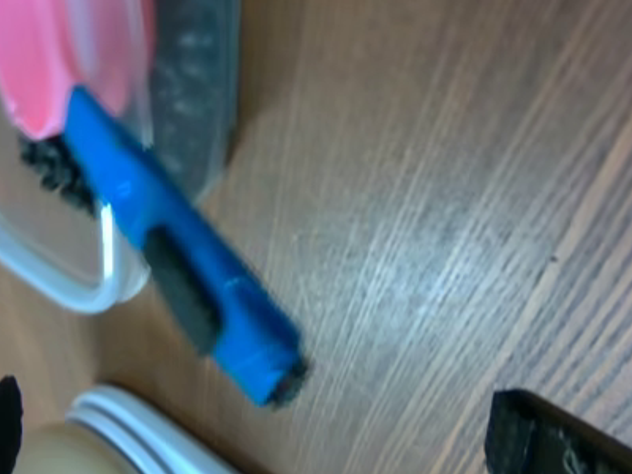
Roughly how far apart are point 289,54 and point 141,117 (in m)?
0.064

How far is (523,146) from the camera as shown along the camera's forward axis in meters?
0.146

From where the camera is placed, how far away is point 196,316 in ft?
0.347

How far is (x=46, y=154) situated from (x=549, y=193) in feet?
0.599

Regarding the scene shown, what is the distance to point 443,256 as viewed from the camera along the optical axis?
17.6 centimetres

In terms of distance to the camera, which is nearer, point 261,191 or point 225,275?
point 225,275

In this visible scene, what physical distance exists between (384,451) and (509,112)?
0.540 feet

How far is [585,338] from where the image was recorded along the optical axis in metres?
0.164

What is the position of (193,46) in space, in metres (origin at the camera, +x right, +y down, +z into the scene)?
(-0.038, -0.058, 0.152)

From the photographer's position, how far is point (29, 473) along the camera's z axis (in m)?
0.283

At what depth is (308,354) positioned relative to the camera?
0.237m

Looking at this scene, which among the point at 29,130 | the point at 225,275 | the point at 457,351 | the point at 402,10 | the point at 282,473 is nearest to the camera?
the point at 225,275

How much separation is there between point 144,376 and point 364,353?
0.191 meters

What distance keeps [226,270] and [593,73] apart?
10.0 centimetres

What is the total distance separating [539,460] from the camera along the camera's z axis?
0.087 meters

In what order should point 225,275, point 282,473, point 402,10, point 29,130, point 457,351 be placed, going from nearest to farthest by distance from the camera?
point 225,275 → point 402,10 → point 29,130 → point 457,351 → point 282,473

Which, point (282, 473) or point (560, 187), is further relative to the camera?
point (282, 473)

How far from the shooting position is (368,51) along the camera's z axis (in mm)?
155

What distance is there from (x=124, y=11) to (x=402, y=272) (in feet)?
0.408

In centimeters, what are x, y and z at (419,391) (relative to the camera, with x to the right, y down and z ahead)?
(4.0, 6.1, 21.1)

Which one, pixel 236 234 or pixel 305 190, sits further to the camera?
pixel 236 234

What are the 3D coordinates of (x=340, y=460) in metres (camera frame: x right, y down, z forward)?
(0.011, 0.113, 0.263)

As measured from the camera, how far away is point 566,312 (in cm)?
16.3
